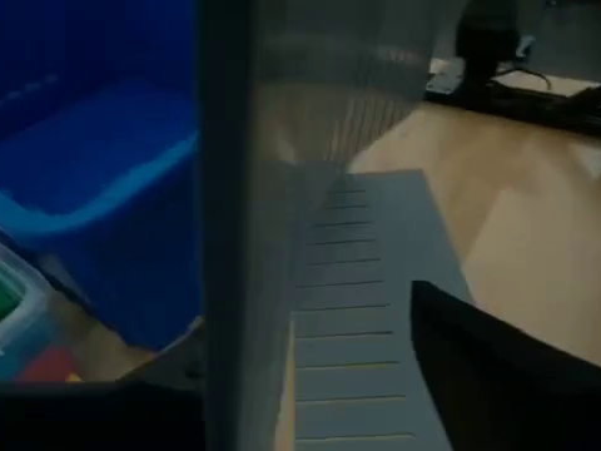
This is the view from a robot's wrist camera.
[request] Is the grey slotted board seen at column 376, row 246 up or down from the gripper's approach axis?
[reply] down
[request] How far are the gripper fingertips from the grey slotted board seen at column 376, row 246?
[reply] around 0.39m
